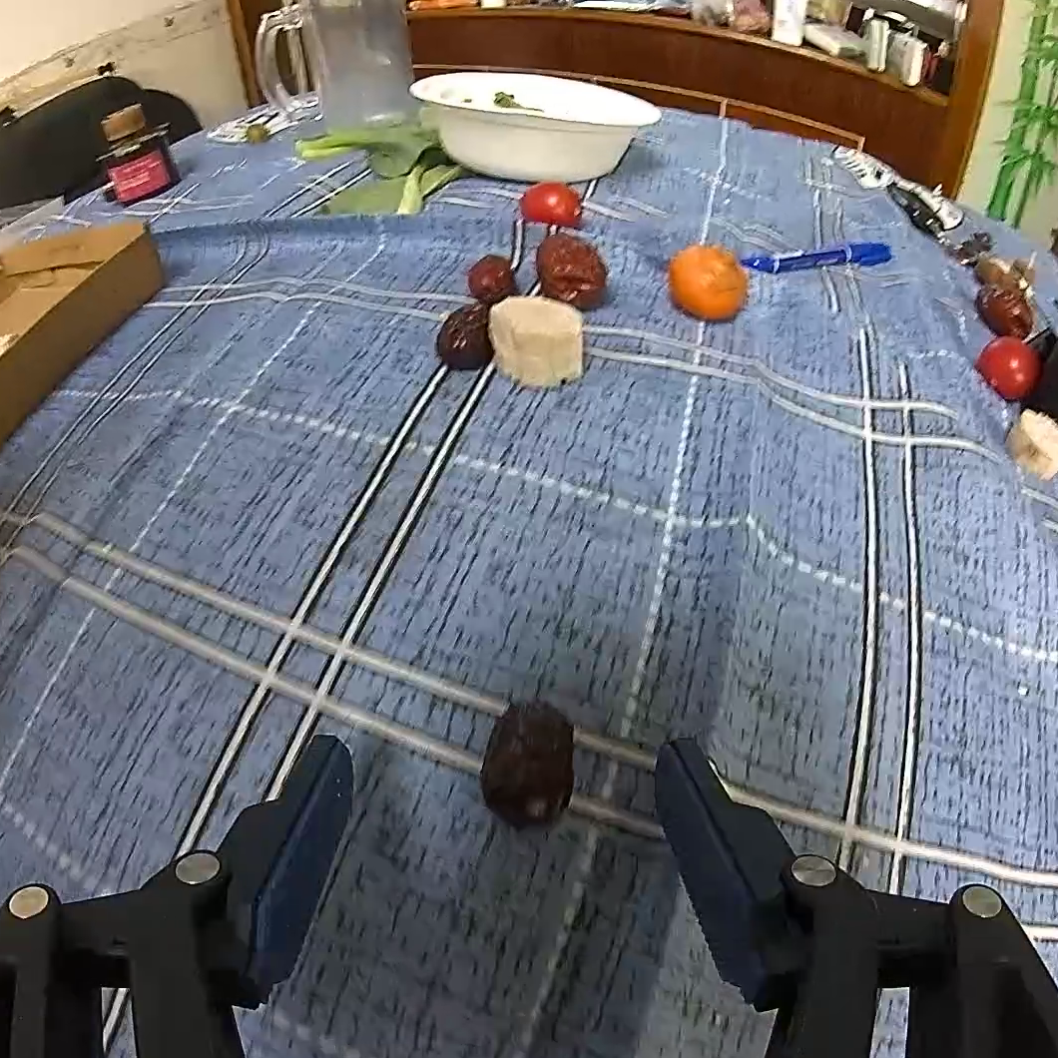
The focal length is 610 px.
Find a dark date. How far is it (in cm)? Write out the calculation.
Position in the image: (529, 774)
Edge pixels: (483, 764), (573, 764)
Size in the image = 573 − 483 = 90 px
True size ≈ 1.9 cm
Depth = focal length × true size / size in the image = 610 × 1.9 / 90 = 12.9 cm
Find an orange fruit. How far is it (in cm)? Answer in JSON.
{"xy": [707, 273], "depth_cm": 20.7}
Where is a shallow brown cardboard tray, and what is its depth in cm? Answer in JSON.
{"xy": [86, 300], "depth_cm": 22.3}
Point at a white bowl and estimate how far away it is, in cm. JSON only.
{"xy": [568, 130], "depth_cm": 26.0}
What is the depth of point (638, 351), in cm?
21.2
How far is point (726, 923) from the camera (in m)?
0.07
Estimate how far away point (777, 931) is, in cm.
6.5
